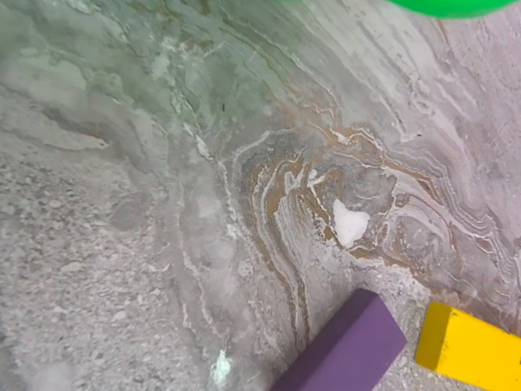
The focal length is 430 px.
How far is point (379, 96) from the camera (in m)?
0.207
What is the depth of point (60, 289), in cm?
14.0
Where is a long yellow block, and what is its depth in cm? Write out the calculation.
Position in the image: (468, 349)
Opposite edges: (477, 386), (497, 328)
Span in pixels = sqrt((497 - 477)^2 + (386 - 328)^2) = 61 px
Real span: about 2.9 cm
Depth = focal length * real span / span in pixels = 430 * 2.9 / 61 = 20.4 cm
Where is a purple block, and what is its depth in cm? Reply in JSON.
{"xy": [345, 360], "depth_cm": 17.6}
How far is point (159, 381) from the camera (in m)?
0.155
